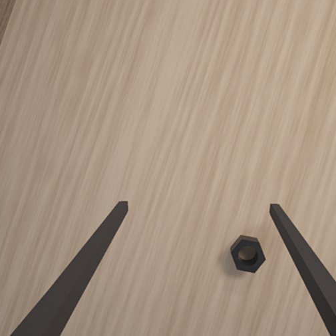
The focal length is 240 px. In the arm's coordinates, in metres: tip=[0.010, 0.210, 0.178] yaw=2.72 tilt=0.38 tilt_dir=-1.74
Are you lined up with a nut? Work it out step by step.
Nut: pixel (250, 263)
Spot straight below the gripper: (213, 185)
Gap right in the picture ~ 0.049 m
Gap up in the picture ~ -0.096 m
Picture right, in the arm's axes = (cos(yaw), sin(yaw)) = (cos(2.72), sin(2.72)) = (-0.912, 0.409)
Picture up, in the arm's axes = (-sin(yaw), cos(yaw)) = (-0.409, -0.912)
Move = gap right * picture right + gap up * picture up = 0.049 * (-0.912, 0.409) + (-0.096) * (-0.409, -0.912) = (-0.005, 0.108) m
Goal = tip + move = (0.010, 0.210) + (-0.005, 0.108) = (0.005, 0.318) m
Length of the move = sqrt((-0.005)**2 + 0.108**2) = 0.108 m
Lined up (within 0.02 m)? 0.108 >= 0.02, so no
